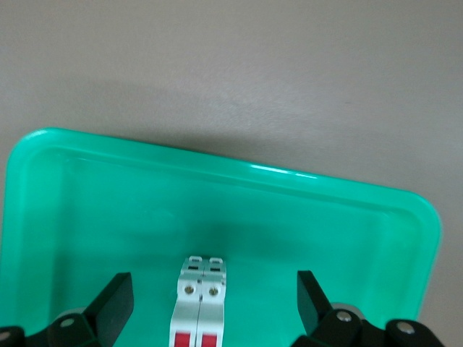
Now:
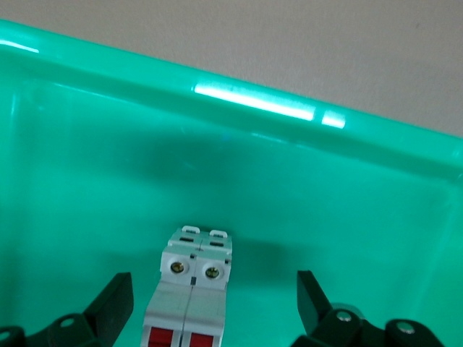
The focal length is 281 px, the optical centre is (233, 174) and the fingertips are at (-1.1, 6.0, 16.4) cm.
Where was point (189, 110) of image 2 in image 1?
[189, 174]
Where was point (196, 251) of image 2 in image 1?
[201, 277]
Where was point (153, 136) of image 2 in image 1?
[163, 193]
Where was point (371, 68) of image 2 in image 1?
[318, 133]
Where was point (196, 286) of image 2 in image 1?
[203, 301]
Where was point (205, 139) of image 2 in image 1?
[201, 192]
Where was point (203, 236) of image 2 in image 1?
[205, 263]
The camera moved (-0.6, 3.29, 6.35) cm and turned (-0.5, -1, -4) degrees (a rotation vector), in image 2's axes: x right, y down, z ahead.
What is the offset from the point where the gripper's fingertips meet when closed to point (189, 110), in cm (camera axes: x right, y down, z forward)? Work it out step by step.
In image 1: (189, 174)
Lens distortion: small
With the camera's turn undone = (189, 174) rotated by (0.5, 1, 4) degrees = (194, 169)
Shift in y = 169 - 110 = 59 px
Pixels from centre = 169 - 174 = -5 px
Depth = (focal length * move down - pixels from centre * move ahead) / shift = (281 * 3.29 - (-5) * 6.35) / 59 = (924.49 - (-31.75)) / 59 = 956.24 / 59 = 16.2 cm
Right of the camera = (x - centre x) * depth / focal length = (189 - 233) * 16.2 / 281 = -2.5 cm
Down from the camera = (y - centre y) * depth / focal length = (110 - 174) * 16.2 / 281 = -3.7 cm
Offset = (right, down, depth) - fingertips = (-2.5, -3.7, 16.2) - (-1.1, 6.0, 16.4) = (-1.4, -9.7, -0.2) cm
If I closed now, would that point be between the fingertips? no
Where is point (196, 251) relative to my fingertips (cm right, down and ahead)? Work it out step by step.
In image 1: (201, 277)
Lens distortion: small
With the camera's turn undone = (201, 277) rotated by (0.5, 1, 4) degrees = (199, 272)
Shift in y = 272 - 251 = 21 px
Pixels from centre = 272 - 174 = 98 px
Depth = (focal length * move down - pixels from centre * move ahead) / shift = (281 * 3.29 - 98 * 6.35) / 21 = (924.49 - 622.3) / 21 = 302.19 / 21 = 14.4 cm
Right of the camera = (x - centre x) * depth / focal length = (196 - 233) * 14.4 / 281 = -1.9 cm
Down from the camera = (y - centre y) * depth / focal length = (251 - 174) * 14.4 / 281 = 3.9 cm
Offset = (right, down, depth) - fingertips = (-1.9, 3.9, 14.4) - (-1.1, 6.0, 16.4) = (-0.8, -2.1, -2.0) cm
If I closed now, would that point be between the fingertips? no
